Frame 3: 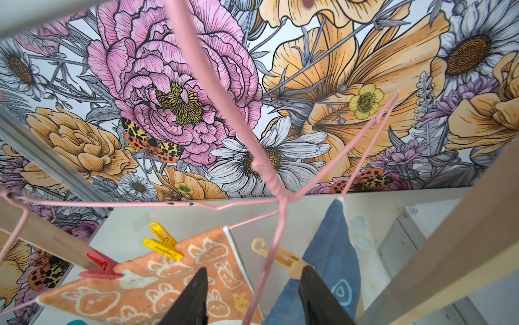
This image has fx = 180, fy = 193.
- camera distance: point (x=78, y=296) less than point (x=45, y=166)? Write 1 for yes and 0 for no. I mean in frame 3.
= 1
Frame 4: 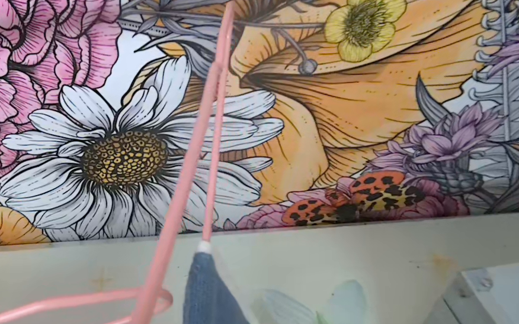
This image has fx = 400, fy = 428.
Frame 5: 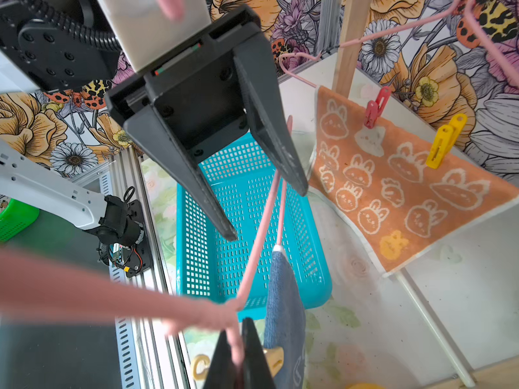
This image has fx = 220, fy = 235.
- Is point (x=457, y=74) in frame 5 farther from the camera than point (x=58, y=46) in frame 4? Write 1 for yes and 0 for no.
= 1
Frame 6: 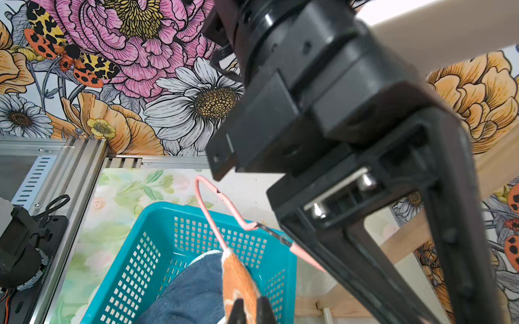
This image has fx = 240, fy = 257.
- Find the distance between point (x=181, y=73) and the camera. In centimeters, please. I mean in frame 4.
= 36.5
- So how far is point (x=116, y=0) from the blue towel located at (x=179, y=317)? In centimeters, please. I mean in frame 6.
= 49.4
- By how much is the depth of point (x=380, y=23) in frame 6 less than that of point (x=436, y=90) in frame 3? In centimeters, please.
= 25.0
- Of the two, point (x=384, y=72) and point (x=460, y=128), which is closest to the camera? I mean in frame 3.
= point (x=384, y=72)
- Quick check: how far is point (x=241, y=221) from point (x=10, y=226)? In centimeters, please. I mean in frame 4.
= 31.2
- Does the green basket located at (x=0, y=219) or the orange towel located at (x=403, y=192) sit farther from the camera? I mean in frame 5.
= green basket
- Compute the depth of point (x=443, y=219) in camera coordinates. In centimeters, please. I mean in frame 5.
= 31.2
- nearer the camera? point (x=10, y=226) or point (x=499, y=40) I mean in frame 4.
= point (x=499, y=40)
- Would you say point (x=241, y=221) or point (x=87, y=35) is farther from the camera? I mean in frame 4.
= point (x=241, y=221)
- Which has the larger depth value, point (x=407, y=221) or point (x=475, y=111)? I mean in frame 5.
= point (x=475, y=111)
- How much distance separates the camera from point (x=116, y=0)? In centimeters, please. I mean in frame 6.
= 40.6
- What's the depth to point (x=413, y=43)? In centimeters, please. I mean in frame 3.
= 28.2
